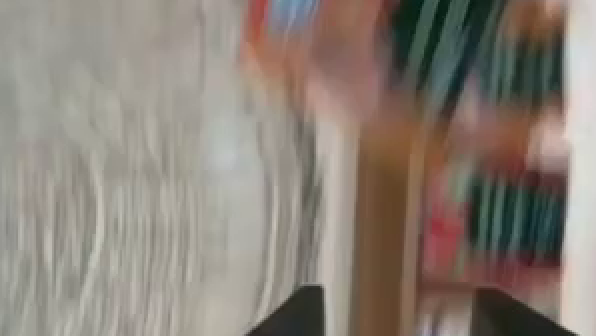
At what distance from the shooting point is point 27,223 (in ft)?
0.912

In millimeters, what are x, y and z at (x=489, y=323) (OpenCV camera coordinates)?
(28, 23, 94)

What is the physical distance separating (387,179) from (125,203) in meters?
0.126

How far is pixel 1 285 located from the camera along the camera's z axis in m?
0.272

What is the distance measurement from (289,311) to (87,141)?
0.720 ft

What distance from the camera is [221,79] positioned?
0.321 m

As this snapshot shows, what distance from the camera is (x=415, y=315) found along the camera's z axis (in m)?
0.315

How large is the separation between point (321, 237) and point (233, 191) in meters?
0.055

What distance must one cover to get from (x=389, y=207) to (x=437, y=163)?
0.032 meters

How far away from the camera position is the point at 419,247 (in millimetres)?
317

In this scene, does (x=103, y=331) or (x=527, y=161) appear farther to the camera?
(x=527, y=161)

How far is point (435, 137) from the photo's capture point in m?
0.320

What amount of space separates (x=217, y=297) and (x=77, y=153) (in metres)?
0.092

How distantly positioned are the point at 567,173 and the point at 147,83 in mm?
214

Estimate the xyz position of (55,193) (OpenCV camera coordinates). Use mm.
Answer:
(-103, 11, 284)

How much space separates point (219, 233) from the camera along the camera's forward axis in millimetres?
316

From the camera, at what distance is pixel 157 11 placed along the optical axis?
12.13 inches

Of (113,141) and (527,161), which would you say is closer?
(113,141)

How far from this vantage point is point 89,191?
29.0 cm

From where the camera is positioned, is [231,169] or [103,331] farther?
[231,169]

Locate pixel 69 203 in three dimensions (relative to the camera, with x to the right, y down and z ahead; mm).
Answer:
(-98, 15, 286)
